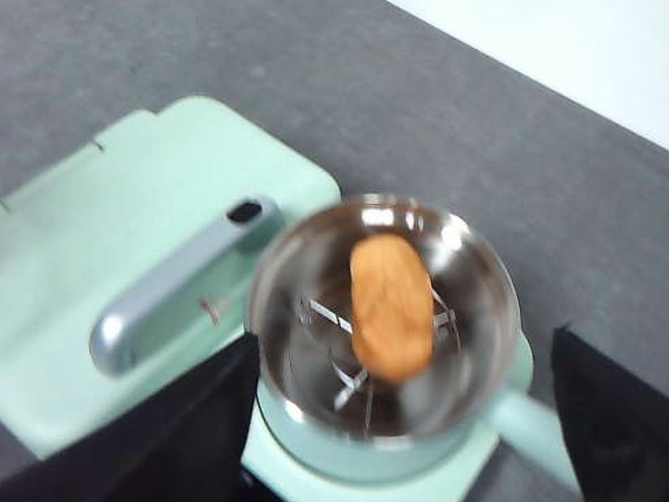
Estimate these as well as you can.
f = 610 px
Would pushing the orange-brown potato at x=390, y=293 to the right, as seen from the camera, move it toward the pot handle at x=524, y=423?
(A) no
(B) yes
(B)
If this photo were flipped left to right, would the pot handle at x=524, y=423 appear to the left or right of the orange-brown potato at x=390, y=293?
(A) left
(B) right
(A)
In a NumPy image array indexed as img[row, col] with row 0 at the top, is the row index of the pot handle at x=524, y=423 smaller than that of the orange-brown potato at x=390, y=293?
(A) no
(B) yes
(A)
